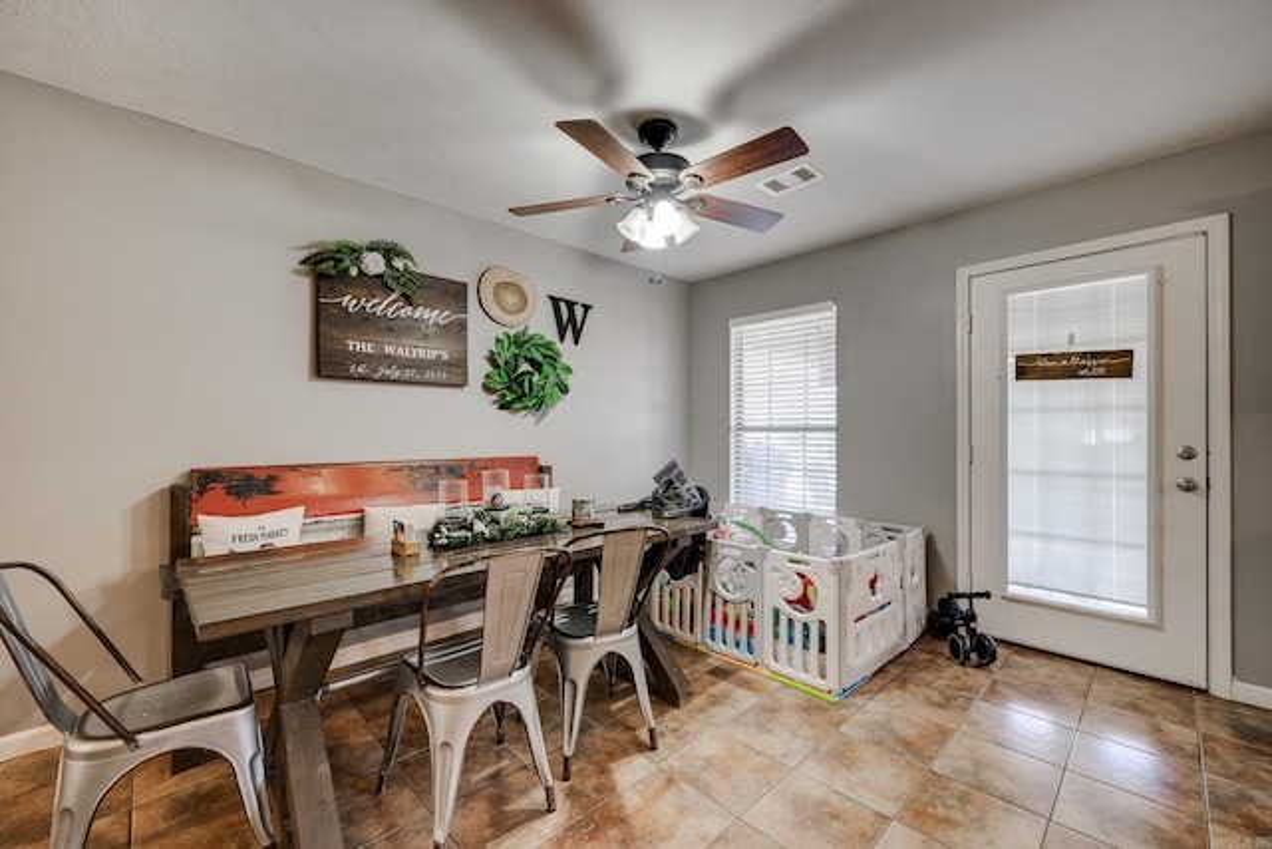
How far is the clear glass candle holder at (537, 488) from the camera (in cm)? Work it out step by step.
Endpoints: (539, 470), (538, 510)
Actual size ≈ 22.1 cm
Size in the image = √((539 − 538)² + (510 − 470)²) = 40 px
Focal length ≈ 540 px
Distance = focal length × actual size / size in the image = 540 × 22.1 / 40 = 298.4 cm
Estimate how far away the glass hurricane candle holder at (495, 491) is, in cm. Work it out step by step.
Endpoints: (495, 468), (495, 509)
Actual size ≈ 18.6 cm
Size in the image = 509 − 468 = 41 px
Distance = focal length × actual size / size in the image = 540 × 18.6 / 41 = 245.0 cm
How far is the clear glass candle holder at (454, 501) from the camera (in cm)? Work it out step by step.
Endpoints: (454, 478), (454, 524)
Actual size ≈ 20.3 cm
Size in the image = 524 − 478 = 46 px
Distance = focal length × actual size / size in the image = 540 × 20.3 / 46 = 238.3 cm
